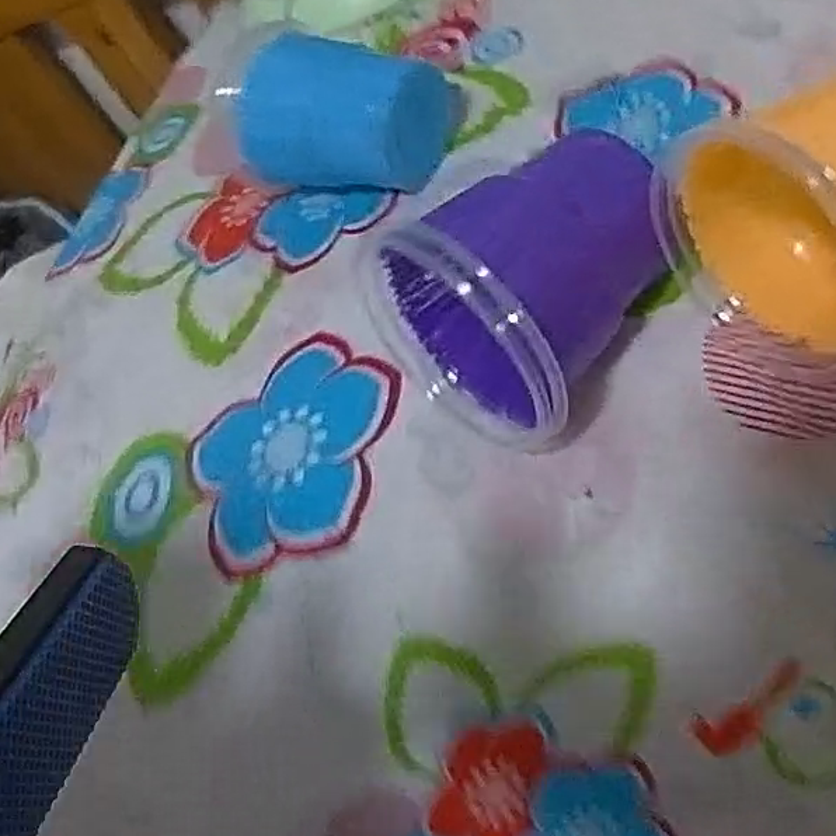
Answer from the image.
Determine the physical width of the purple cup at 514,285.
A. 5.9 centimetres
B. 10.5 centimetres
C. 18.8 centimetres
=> A. 5.9 centimetres
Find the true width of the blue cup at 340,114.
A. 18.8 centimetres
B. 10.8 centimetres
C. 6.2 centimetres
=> C. 6.2 centimetres
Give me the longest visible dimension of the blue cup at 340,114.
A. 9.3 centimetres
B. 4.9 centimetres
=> A. 9.3 centimetres
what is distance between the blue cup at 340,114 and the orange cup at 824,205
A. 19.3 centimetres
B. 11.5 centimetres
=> A. 19.3 centimetres
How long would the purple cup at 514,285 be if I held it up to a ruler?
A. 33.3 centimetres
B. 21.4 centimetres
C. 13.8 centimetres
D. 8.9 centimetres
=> D. 8.9 centimetres
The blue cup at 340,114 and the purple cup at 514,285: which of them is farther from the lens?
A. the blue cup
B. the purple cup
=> A. the blue cup
